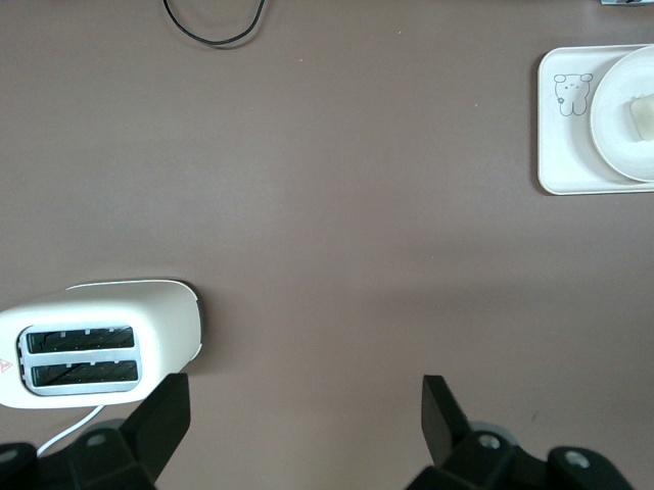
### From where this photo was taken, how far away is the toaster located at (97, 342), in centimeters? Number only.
50.1

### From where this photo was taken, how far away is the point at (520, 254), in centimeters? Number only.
62.8

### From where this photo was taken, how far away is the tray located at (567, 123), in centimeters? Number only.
60.9

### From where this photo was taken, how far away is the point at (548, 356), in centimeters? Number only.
64.2

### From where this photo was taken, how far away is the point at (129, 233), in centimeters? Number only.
61.8

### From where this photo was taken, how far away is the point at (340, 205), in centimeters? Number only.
61.8

